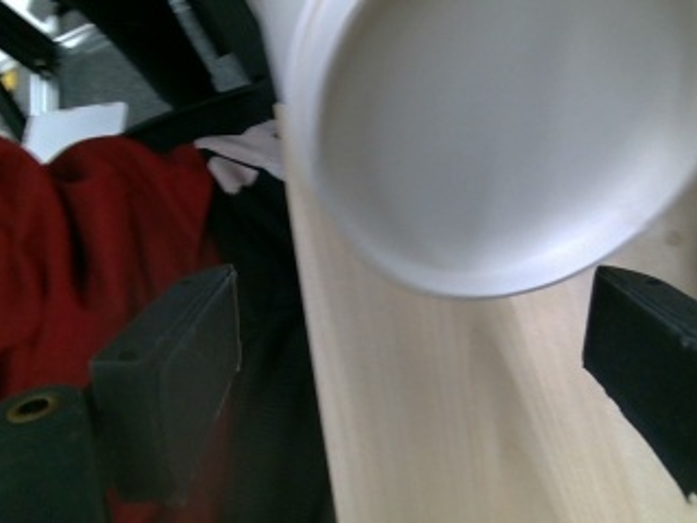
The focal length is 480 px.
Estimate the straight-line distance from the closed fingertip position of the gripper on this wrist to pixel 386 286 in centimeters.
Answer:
9.4

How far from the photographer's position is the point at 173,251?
0.296m

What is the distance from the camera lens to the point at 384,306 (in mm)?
203

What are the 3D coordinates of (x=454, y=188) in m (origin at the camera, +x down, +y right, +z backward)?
(-0.010, 0.014, -0.063)

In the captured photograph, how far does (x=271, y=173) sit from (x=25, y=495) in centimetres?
27.7

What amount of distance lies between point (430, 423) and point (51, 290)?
21.3 cm

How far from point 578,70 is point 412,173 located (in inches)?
0.89

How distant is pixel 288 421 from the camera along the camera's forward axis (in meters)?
0.257

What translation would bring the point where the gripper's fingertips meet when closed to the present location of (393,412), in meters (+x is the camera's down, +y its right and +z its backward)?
(0.055, 0.004, -0.080)

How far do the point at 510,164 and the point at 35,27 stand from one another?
5.056 ft

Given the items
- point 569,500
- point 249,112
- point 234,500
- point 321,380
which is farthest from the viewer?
point 249,112

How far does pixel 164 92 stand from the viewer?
1.595 feet

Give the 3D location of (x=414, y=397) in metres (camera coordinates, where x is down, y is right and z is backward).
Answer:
(0.055, 0.027, -0.191)

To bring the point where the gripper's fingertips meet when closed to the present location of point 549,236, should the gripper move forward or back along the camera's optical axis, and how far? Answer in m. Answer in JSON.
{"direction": "back", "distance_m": 0.045}

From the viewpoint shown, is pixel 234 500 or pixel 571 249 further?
pixel 234 500

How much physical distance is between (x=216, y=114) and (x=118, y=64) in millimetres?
969

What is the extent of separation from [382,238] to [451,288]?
13 millimetres

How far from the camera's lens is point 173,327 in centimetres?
8.8

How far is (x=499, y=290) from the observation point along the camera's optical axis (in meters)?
0.067

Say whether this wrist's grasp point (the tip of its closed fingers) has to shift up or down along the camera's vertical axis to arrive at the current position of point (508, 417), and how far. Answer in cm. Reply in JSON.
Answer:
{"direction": "down", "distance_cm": 5.3}

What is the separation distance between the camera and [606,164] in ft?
0.204

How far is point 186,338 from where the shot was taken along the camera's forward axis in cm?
8.7

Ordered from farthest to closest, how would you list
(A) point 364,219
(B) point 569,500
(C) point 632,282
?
(B) point 569,500, (C) point 632,282, (A) point 364,219

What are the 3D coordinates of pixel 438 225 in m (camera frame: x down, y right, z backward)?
(-0.005, 0.013, -0.065)

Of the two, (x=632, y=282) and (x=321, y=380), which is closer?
(x=632, y=282)

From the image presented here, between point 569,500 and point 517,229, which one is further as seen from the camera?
point 569,500

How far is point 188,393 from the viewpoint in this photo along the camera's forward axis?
3.42 inches
